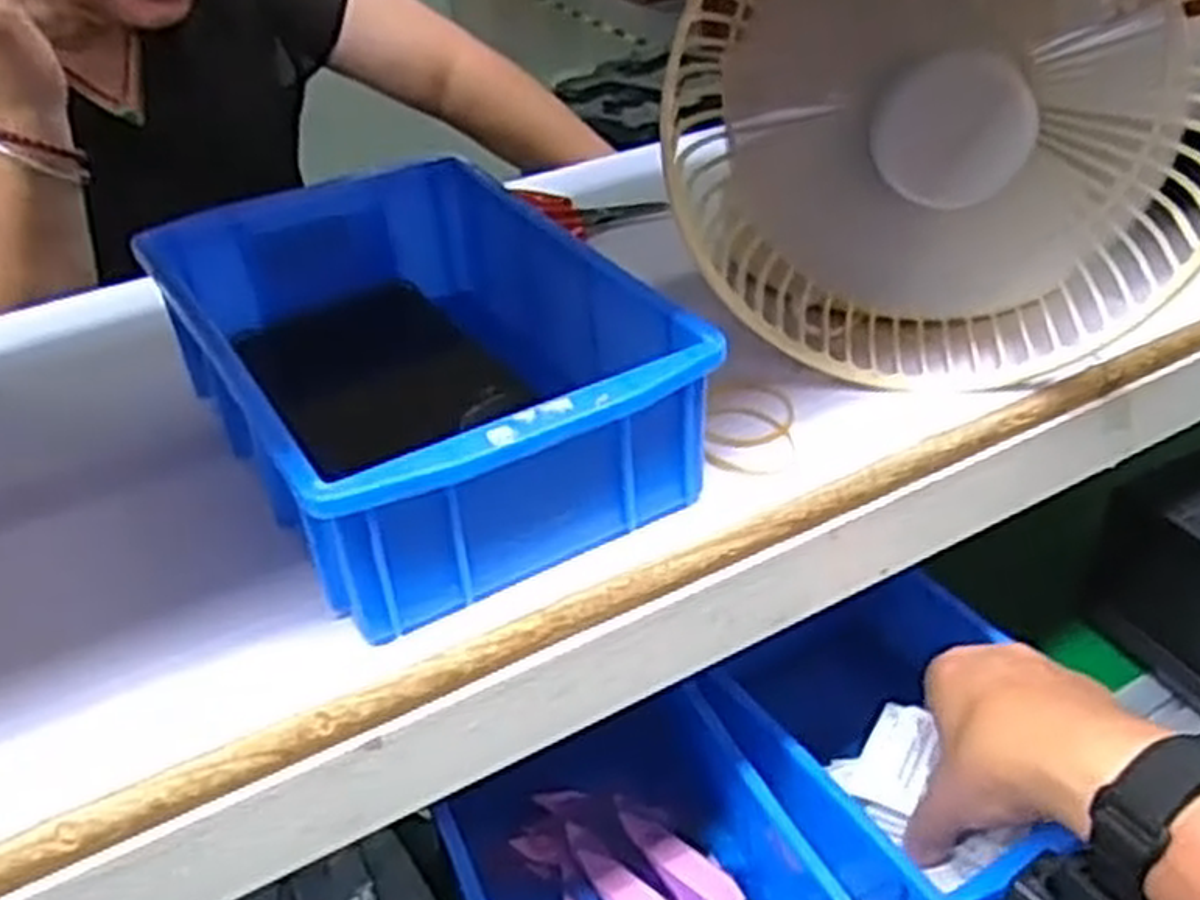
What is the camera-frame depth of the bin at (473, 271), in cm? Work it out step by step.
Edges: (278, 520), (712, 326)
Physical size across the line of sight: about 16.7 cm
Size in pixels = sqrt((712 - 278)^2 + (520 - 326)^2) = 475 px
Focal length: about 1160 px
Distance from the camera = focal length * physical size / size in pixels = 1160 * 16.7 / 475 = 40.8 cm
